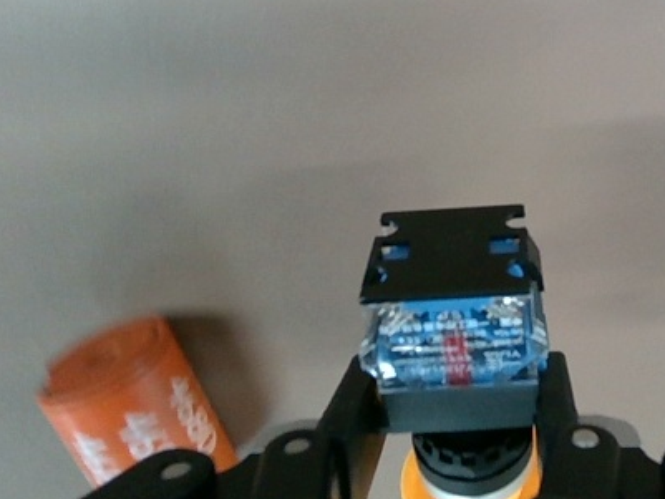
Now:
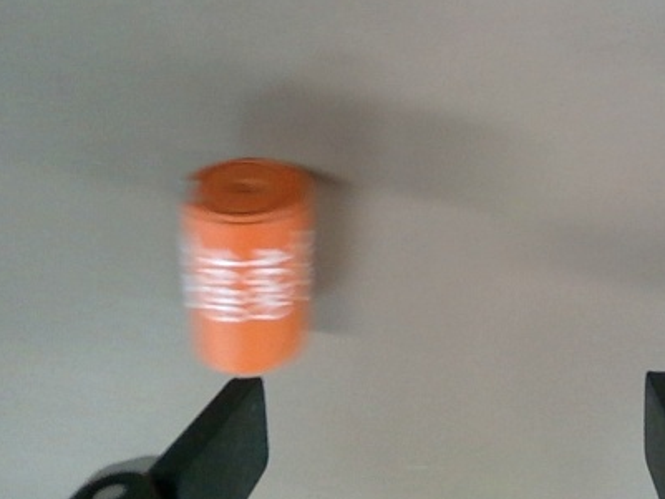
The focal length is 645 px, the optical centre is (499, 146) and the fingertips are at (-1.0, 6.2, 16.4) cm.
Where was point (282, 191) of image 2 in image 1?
[136, 348]
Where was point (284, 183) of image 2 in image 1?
[136, 340]
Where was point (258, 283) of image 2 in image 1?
[136, 450]
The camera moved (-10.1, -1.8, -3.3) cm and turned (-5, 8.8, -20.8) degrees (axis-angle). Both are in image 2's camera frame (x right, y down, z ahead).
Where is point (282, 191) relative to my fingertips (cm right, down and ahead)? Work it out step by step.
In image 1: (136, 348)
Lens distortion: small
With the camera's turn undone = (136, 348) rotated by (5, -8.8, 20.8) degrees = (-44, 135)
Disparity in x = -44 - 282 = -326 px
Pixels from centre = -44 - 499 = -543 px
Depth = (focal length * move right - pixels from centre * move ahead) / disparity = (645 * (-10.1) - (-543) * (-3.3)) / (-326) = (-6514.5 - 1791.9) / (-326) = -8306.4 / (-326) = 25.5 cm
Right of the camera = (x - centre x) * depth / focal length = (282 - 499) * 25.5 / 645 = -8.6 cm
Down from the camera = (y - centre y) * depth / focal length = (191 - 146) * 25.5 / 645 = 1.8 cm
Offset = (right, down, depth) - fingertips = (-8.6, 1.8, 25.5) - (-1.0, 6.2, 16.4) = (-7.6, -4.4, 9.1) cm
Between the fingers? no
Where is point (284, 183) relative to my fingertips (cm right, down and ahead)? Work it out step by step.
In image 1: (136, 340)
Lens distortion: small
With the camera's turn undone = (136, 340) rotated by (5, -8.8, 20.8) degrees = (-42, 127)
Disparity in x = -42 - 284 = -326 px
Pixels from centre = -42 - 499 = -541 px
Depth = (focal length * move right - pixels from centre * move ahead) / disparity = (645 * (-10.1) - (-541) * (-3.3)) / (-326) = (-6514.5 - 1785.3) / (-326) = -8299.8 / (-326) = 25.5 cm
Right of the camera = (x - centre x) * depth / focal length = (284 - 499) * 25.5 / 645 = -8.5 cm
Down from the camera = (y - centre y) * depth / focal length = (183 - 146) * 25.5 / 645 = 1.5 cm
Offset = (right, down, depth) - fingertips = (-8.5, 1.5, 25.5) - (-1.0, 6.2, 16.4) = (-7.5, -4.7, 9.1) cm
Between the fingers? no
